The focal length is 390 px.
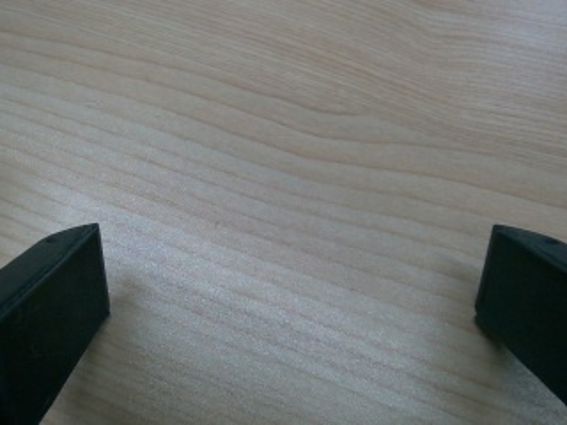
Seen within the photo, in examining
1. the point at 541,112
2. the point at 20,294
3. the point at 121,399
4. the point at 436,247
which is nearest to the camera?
the point at 20,294

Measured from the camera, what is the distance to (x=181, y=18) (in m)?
0.145

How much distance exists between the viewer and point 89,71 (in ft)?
0.431

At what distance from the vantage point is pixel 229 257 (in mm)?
107

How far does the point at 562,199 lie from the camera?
0.120m

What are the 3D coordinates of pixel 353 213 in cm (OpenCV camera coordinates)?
(2.0, 0.0, 11.5)

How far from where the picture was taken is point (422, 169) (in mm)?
123

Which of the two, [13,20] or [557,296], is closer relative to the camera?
[557,296]

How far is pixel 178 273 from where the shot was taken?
104 mm

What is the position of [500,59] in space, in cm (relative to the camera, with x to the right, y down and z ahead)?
(7.7, -5.5, 14.2)

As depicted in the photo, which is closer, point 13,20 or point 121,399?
point 121,399

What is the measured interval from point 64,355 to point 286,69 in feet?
0.361

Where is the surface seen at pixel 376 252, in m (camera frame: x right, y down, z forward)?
(0.026, 0.011, 0.110)

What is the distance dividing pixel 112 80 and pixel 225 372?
10.3 centimetres

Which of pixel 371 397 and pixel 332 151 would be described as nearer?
pixel 371 397

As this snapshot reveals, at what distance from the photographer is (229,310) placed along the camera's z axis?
101mm

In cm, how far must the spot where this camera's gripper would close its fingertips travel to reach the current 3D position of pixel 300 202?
1.1

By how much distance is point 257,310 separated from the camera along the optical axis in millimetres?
102

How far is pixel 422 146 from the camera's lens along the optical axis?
0.125m

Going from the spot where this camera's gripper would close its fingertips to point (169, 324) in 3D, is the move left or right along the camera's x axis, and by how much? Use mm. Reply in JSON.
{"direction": "left", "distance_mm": 31}

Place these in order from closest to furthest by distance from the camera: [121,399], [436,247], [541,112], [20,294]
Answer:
[20,294], [121,399], [436,247], [541,112]

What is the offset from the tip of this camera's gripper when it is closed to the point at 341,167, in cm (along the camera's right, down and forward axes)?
(1.7, -2.0, 0.9)

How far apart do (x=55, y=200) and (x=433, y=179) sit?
115 millimetres

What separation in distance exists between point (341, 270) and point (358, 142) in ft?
0.140

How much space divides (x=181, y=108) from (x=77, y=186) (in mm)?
42

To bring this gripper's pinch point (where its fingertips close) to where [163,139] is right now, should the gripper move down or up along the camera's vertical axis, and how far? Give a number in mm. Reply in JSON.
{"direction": "up", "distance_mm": 30}

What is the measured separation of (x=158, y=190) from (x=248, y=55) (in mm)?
60
